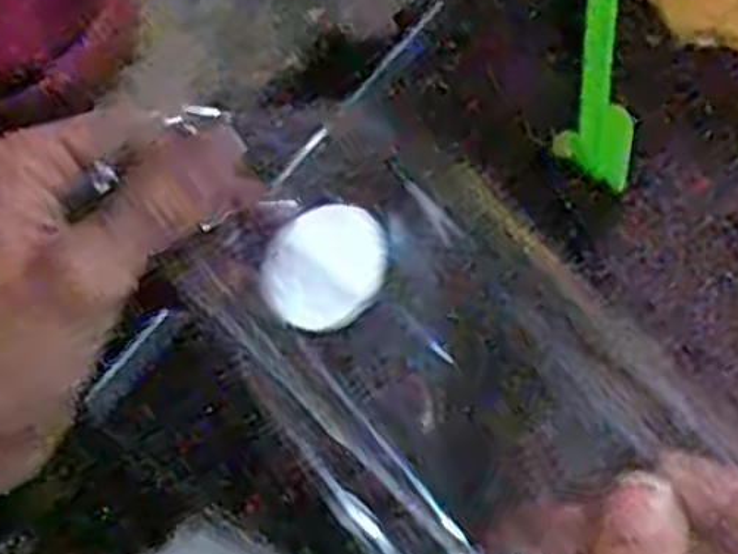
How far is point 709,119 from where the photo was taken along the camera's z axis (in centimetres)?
65.6

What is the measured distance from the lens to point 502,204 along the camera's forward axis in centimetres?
62.1

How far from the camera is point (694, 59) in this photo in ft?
2.189

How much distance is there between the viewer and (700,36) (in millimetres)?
664

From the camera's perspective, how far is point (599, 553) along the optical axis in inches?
10.52

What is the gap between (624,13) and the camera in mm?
668

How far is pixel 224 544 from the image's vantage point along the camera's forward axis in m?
0.511
